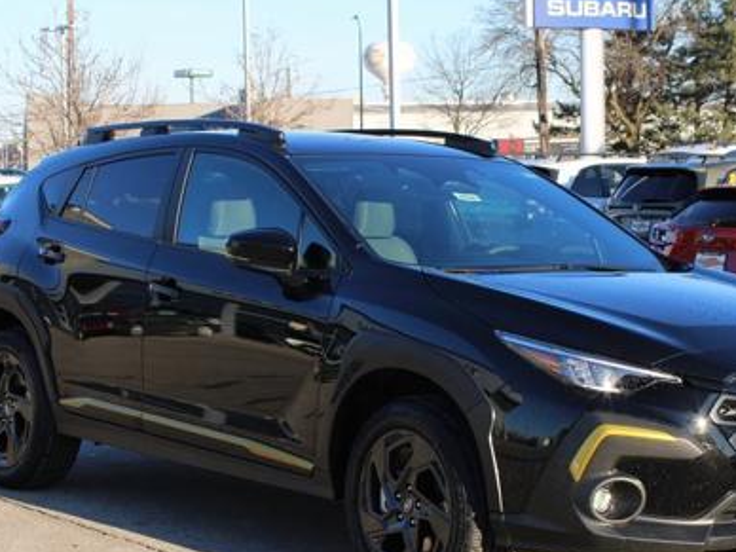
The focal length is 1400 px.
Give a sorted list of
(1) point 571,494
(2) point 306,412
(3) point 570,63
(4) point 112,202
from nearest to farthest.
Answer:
(1) point 571,494, (2) point 306,412, (4) point 112,202, (3) point 570,63

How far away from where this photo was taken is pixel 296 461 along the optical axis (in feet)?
18.1

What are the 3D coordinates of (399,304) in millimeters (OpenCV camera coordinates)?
(115, 104, 5121)

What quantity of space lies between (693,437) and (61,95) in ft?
136

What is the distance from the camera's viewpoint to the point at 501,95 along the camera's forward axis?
60.6 metres

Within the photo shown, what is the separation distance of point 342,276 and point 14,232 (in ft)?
8.63

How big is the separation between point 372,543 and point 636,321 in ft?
4.33

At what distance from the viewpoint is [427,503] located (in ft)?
16.5

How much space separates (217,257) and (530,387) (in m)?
1.86

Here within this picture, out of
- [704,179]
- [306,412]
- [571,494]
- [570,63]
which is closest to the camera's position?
[571,494]

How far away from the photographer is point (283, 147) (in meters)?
6.01

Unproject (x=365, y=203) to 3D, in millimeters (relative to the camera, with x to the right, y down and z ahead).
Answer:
(-11, -297, 5771)

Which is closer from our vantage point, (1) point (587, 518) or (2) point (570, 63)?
(1) point (587, 518)

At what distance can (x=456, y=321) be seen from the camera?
492 cm

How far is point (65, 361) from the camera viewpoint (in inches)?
267

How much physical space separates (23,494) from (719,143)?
54.9 metres

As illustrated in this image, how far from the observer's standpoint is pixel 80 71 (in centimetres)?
4367

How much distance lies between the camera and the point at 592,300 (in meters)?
5.03

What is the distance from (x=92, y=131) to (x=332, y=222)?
2.58 m

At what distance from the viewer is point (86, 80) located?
43.9m

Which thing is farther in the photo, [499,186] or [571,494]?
[499,186]

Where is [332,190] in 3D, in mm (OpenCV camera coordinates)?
(-144, -352, 5774)

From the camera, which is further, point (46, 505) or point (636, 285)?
point (46, 505)
